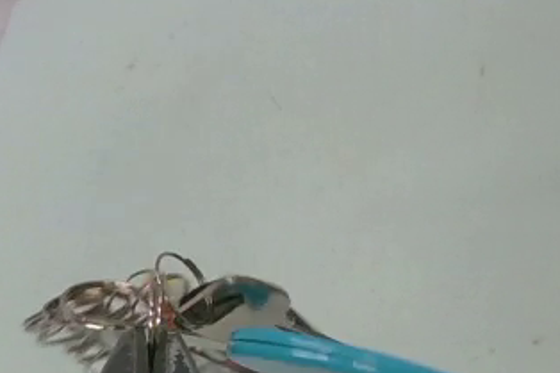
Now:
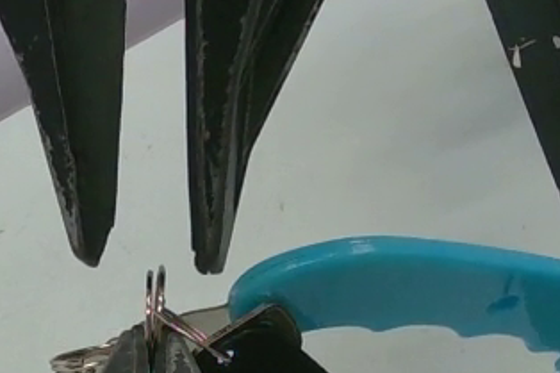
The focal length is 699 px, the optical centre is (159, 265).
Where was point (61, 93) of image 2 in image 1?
moved
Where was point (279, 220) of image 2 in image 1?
[475, 87]
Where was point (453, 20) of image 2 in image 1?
out of view
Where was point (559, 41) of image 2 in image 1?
out of view
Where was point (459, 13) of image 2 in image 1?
out of view
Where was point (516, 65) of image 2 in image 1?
out of view
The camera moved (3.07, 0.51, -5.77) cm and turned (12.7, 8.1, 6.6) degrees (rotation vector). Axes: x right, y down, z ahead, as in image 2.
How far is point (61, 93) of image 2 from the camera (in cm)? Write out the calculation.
Same point in image 1: it moved, so can't triangulate
Estimated depth ~ 13.4 cm
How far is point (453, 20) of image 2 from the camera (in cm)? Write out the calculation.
Same point in image 1: out of view, so can't triangulate
Estimated depth ~ 48.7 cm
